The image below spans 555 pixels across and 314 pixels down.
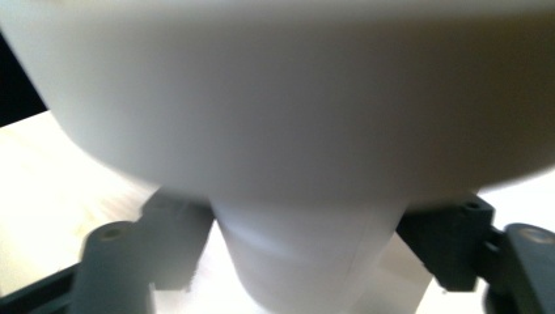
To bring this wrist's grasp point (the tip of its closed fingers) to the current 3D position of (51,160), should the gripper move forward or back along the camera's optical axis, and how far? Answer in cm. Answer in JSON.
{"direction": "forward", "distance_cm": 22.7}

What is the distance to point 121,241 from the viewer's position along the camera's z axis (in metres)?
0.061

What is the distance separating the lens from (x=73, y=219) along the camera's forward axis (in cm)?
25.9

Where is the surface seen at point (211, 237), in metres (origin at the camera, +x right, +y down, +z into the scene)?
(-0.055, 0.067, 0.237)

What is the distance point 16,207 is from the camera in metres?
0.275

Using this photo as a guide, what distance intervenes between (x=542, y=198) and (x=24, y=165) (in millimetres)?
557

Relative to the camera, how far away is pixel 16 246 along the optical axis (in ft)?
0.776

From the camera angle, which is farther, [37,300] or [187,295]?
[187,295]

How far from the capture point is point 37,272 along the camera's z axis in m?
0.215

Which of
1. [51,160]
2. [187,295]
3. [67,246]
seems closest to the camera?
[187,295]

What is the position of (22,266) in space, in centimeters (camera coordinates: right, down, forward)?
(-19.8, 8.5, 22.0)

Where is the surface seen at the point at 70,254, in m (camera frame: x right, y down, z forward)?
(-0.166, 0.079, 0.227)

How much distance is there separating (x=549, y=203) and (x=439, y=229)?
28.6 centimetres

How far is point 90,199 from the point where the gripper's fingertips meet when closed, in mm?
258

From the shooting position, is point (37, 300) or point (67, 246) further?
point (67, 246)

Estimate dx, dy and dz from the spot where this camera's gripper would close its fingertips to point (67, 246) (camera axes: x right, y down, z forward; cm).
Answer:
(-18.2, 6.8, 12.1)

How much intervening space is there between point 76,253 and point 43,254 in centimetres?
2.6

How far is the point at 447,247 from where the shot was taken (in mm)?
75

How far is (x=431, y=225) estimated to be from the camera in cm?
8.0

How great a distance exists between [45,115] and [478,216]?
0.560m

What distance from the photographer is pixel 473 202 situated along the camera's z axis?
7.1cm

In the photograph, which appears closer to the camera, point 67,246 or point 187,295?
point 187,295

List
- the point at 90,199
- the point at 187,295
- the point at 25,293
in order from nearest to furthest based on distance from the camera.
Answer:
the point at 25,293, the point at 187,295, the point at 90,199

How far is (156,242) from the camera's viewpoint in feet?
0.217
